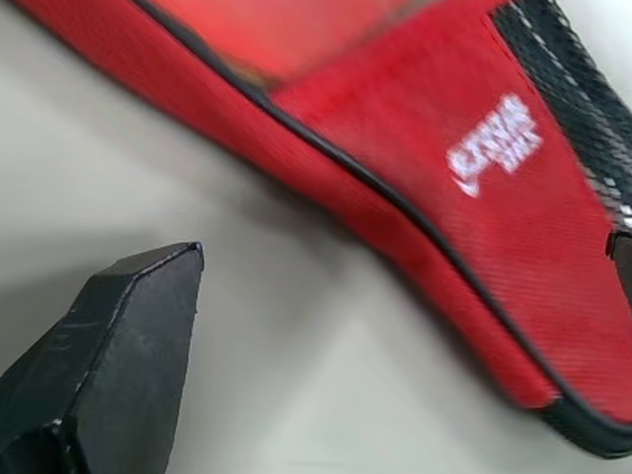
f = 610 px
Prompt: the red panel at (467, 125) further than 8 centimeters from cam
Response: yes

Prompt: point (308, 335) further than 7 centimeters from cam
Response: yes

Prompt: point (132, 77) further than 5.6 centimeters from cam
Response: yes

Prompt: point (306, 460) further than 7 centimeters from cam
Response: yes

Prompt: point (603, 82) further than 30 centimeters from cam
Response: no

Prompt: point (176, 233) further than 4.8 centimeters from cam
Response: yes

